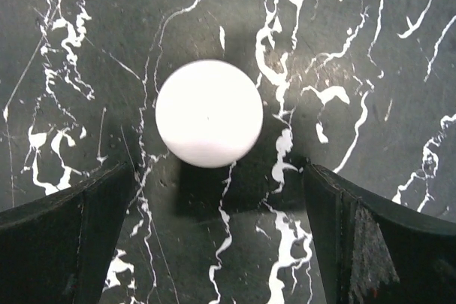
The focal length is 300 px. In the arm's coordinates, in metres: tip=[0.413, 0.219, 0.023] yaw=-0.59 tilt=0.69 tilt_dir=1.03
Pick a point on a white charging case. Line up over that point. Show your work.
White charging case: pixel (209, 112)
Spot straight below the gripper: (218, 165)
Gap right in the image ≈ -0.003 m
Gap up in the image ≈ 0.029 m
Image right, in the arm's axes = (cos(yaw), sin(yaw)) = (cos(-0.59), sin(-0.59)) = (0.831, -0.556)
Image up, in the arm's axes = (-sin(yaw), cos(yaw)) = (0.556, 0.831)
Move = gap right × image right + gap up × image up = -0.003 × (0.831, -0.556) + 0.029 × (0.556, 0.831) = (0.014, 0.026) m
New position = tip + move = (0.413, 0.219) + (0.014, 0.026) = (0.427, 0.245) m
Distance to move = √(0.014² + 0.026²) = 0.030 m
Lined up before moving (within 0.02 m)? 0.030 ≥ 0.02, so no
